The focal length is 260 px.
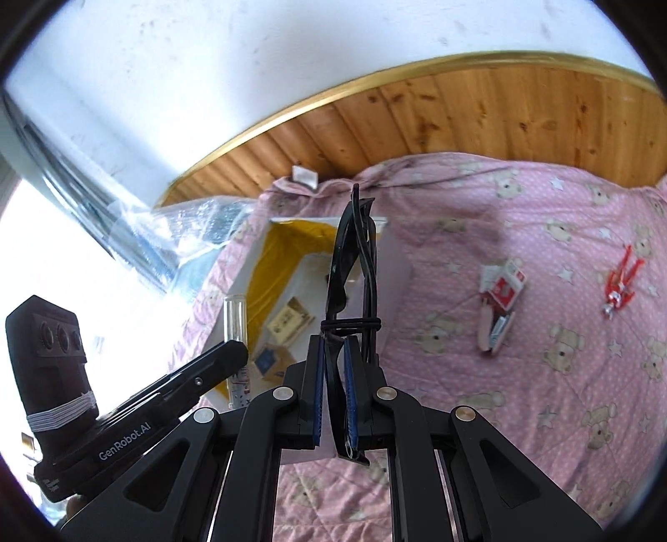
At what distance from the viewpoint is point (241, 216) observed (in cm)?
70.5

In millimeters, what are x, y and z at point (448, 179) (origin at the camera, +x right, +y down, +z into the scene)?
(209, -170, 397)

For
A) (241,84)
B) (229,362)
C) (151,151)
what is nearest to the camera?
(229,362)

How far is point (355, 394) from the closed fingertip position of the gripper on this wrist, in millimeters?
51

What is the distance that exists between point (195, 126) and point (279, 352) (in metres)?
0.613

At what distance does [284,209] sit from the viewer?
620 mm

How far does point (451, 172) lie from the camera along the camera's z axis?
0.381m

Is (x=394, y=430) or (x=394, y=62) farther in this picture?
(x=394, y=62)

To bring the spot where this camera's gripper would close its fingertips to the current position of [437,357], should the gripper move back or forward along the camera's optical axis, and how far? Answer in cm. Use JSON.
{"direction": "forward", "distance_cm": 17.0}

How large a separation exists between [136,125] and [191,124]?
30.5 cm

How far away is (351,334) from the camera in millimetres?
130

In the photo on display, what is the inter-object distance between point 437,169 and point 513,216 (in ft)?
0.512

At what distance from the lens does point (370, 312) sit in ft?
0.428

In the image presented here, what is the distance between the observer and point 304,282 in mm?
480

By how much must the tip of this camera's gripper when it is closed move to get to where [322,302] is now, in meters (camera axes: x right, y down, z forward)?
(-0.015, 0.008, 0.312)

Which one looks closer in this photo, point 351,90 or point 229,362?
point 229,362

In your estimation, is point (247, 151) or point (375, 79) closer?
point (375, 79)

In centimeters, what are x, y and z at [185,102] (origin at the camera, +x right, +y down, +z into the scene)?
(-36.3, -43.4, 45.8)

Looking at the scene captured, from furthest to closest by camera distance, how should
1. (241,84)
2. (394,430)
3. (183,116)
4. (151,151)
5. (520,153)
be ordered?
(151,151)
(183,116)
(241,84)
(520,153)
(394,430)

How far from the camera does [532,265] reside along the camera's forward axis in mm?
276

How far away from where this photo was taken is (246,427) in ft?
0.203

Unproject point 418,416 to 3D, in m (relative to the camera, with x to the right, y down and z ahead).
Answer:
(0.026, 0.042, 0.065)

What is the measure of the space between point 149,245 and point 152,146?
0.450 meters

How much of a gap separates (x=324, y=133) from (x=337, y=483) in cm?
59.6

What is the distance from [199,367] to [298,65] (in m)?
0.457

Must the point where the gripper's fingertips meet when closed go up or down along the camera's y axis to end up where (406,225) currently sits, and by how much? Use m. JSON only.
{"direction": "up", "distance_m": 0.121}

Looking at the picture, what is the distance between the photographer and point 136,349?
2.819ft
